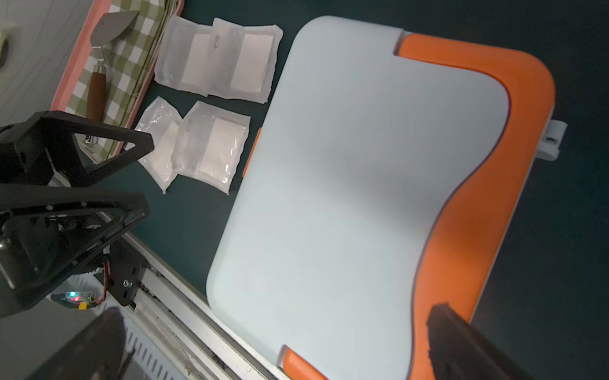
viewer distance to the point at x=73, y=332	484 millimetres
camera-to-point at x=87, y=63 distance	496 millimetres
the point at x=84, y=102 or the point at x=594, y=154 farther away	the point at x=84, y=102
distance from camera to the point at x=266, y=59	384 millimetres
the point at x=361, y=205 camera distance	186 millimetres
